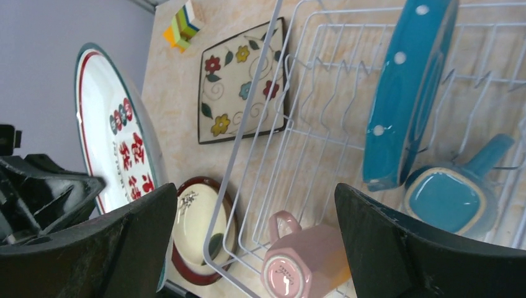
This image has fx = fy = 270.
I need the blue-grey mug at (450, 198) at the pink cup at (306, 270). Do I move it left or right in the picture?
Left
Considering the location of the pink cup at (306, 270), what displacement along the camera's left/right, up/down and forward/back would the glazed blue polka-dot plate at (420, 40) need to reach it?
Left 6.0 centimeters, down 18.9 centimeters, forward 9.0 centimeters
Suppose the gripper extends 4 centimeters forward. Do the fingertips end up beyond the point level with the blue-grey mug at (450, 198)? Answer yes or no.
Yes
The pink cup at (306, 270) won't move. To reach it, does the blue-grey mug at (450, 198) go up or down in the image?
Down
